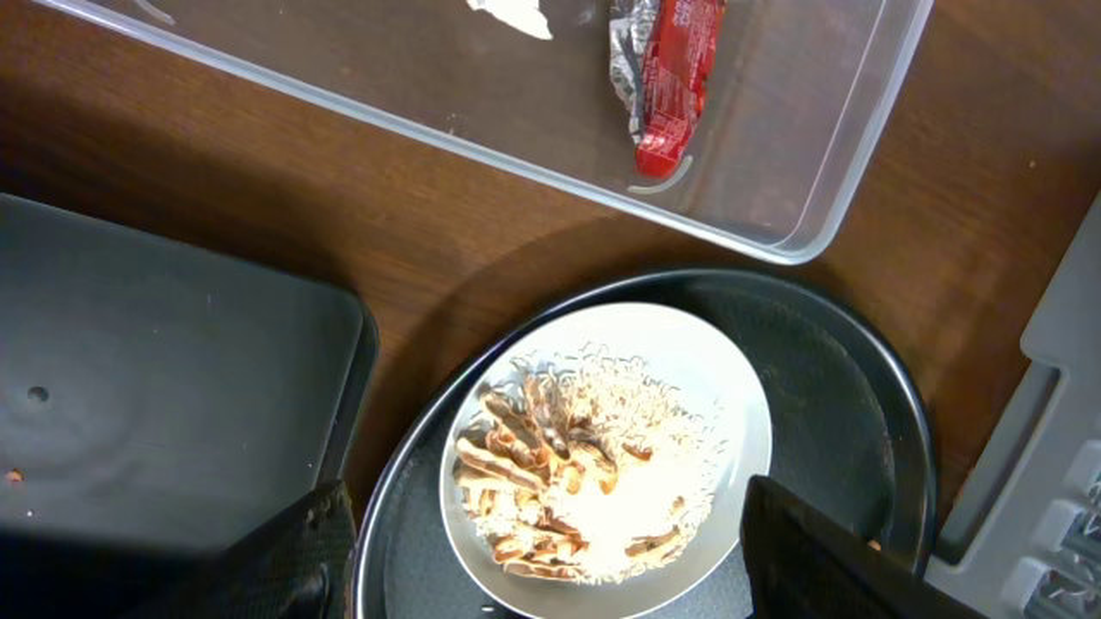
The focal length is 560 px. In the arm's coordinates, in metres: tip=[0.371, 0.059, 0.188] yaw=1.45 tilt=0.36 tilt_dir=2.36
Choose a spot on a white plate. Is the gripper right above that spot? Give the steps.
White plate: pixel (694, 358)
Where the gripper would land: (462, 311)
Gap right in the picture ~ 0.126 m
Gap up in the picture ~ -0.029 m
Picture right, in the arm's axes = (cos(yaw), sin(yaw)) = (cos(1.45), sin(1.45)) = (0.121, 0.993)
Picture up, in the arm's axes = (-sin(yaw), cos(yaw)) = (-0.993, 0.121)
Move = gap right * picture right + gap up * picture up = 0.126 * (0.121, 0.993) + (-0.029) * (-0.993, 0.121) = (0.044, 0.122) m
Target = tip + move = (0.371, 0.059) + (0.044, 0.122) = (0.415, 0.181) m
Length of the move = sqrt(0.044**2 + 0.122**2) = 0.130 m
Lined up (within 0.02 m)? 0.130 >= 0.02, so no
